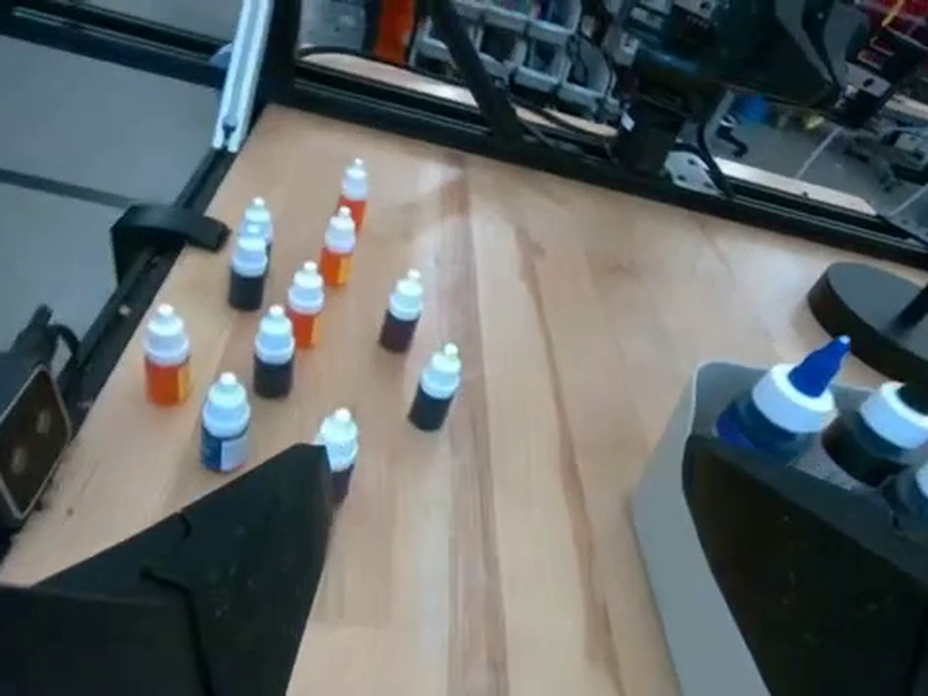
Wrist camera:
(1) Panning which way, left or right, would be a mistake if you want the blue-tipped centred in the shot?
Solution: Left
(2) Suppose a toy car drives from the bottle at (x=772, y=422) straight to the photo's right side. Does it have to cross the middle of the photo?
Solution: No
